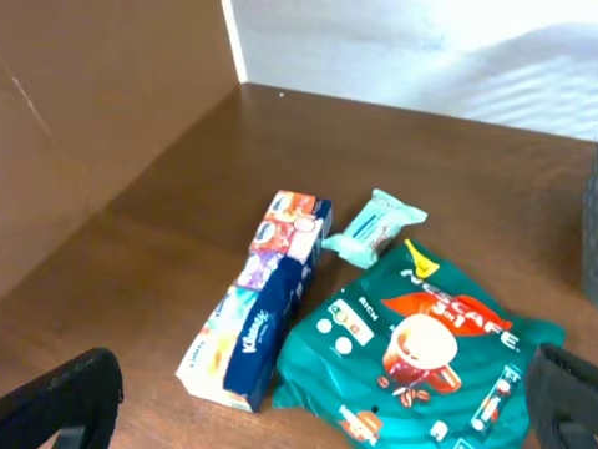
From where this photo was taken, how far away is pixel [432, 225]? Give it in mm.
about 541 millimetres
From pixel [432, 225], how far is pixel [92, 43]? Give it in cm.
about 52.0 centimetres
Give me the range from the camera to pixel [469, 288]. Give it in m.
about 0.435 metres
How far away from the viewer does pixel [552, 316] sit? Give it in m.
about 0.429 metres
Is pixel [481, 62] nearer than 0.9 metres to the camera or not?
yes
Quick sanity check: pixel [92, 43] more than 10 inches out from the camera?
yes
